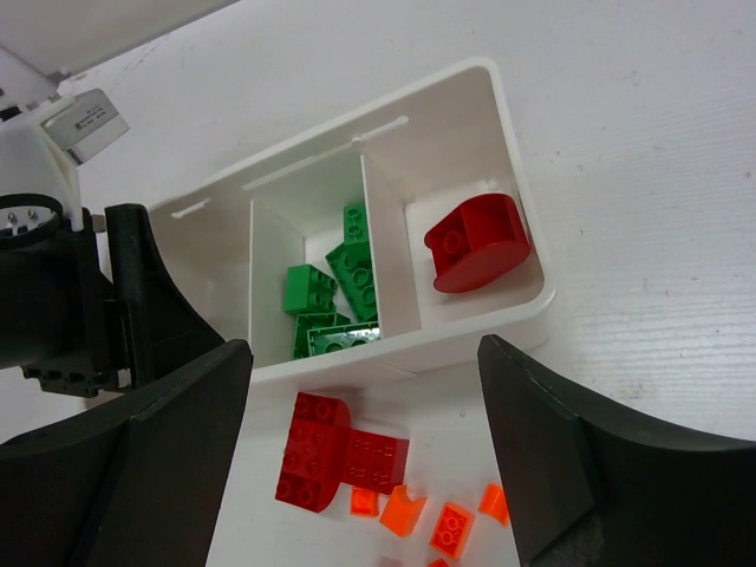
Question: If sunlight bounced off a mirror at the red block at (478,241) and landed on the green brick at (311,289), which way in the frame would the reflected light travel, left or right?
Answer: left

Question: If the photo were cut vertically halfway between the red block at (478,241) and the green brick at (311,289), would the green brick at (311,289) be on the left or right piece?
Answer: left

